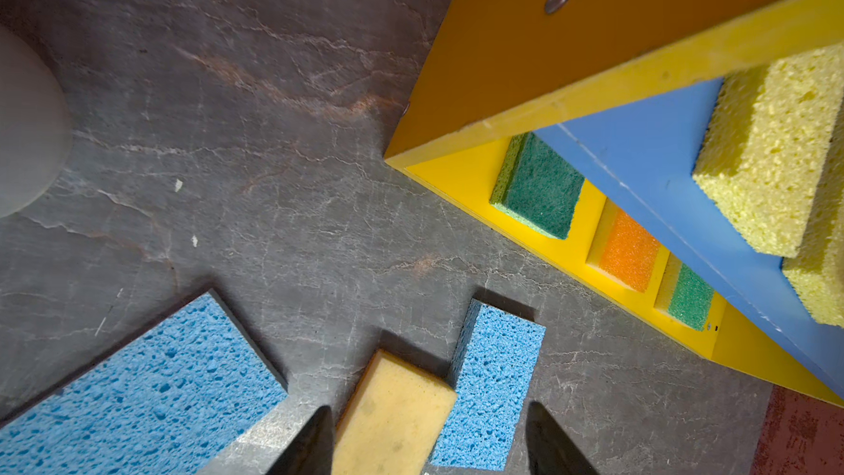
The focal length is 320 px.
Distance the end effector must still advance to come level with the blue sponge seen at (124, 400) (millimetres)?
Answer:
Something like 51 millimetres.
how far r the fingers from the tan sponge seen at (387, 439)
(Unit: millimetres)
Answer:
150 millimetres away.
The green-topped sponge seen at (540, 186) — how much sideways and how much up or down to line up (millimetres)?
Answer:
88 millimetres right and 9 millimetres up should do it.
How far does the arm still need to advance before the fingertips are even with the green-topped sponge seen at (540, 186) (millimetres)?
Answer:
Looks like 176 millimetres.
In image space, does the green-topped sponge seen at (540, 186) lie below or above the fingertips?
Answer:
The green-topped sponge seen at (540, 186) appears above the fingertips in the picture.
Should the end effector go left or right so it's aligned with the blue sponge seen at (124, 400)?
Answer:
That's left.
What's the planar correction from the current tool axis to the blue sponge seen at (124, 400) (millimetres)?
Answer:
The sideways and vertical offset from the gripper's axis to the blue sponge seen at (124, 400) is 152 millimetres left and 53 millimetres down.
